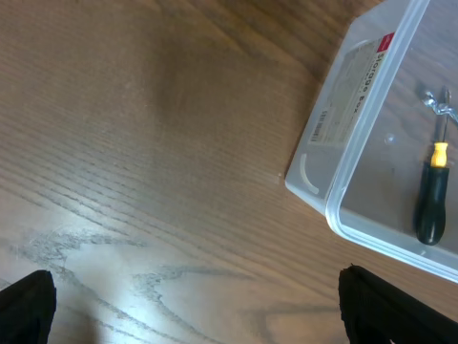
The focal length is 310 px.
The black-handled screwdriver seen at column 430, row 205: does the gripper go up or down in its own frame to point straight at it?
Down.
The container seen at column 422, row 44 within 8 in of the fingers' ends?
No.
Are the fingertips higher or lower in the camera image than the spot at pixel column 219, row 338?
Higher.
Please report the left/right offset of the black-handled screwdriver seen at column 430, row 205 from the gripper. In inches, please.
Right 8.6 in.
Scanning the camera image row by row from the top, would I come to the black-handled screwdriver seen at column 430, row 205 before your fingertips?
Yes.
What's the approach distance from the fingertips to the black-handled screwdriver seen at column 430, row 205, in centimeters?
18.5 cm.
